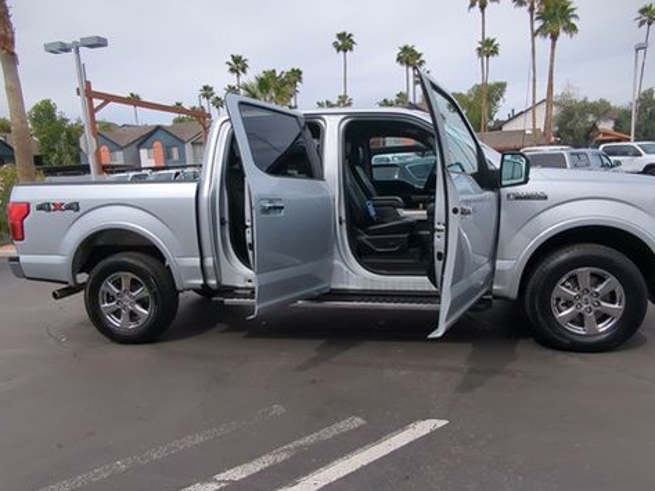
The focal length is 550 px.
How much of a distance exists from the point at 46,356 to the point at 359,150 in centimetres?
358

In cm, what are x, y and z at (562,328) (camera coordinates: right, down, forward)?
(186, 66, 427)

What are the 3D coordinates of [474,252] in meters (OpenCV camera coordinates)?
(1.07, 0.05, 3.97)

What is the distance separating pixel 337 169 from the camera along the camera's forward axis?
4.65m

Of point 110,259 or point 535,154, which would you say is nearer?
point 110,259

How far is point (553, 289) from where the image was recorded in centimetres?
422

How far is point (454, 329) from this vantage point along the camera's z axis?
5041mm

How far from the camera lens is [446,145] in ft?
12.0

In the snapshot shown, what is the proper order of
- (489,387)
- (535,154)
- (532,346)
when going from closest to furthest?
(489,387) → (532,346) → (535,154)

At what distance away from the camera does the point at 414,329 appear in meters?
5.12

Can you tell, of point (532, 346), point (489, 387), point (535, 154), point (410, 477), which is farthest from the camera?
point (535, 154)

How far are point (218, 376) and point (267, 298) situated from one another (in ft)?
2.56

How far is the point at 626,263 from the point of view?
409 cm

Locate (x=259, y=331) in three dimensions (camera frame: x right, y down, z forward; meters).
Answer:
(-0.66, 0.84, 5.33)

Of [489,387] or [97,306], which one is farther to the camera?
[97,306]

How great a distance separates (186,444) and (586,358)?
3023 millimetres

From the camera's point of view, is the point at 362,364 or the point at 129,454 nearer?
the point at 129,454

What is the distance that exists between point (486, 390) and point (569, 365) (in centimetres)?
80

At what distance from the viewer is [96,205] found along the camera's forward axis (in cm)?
496

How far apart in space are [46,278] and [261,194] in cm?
253

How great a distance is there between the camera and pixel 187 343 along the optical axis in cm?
508

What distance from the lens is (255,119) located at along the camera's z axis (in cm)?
436

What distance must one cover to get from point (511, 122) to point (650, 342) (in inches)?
2988
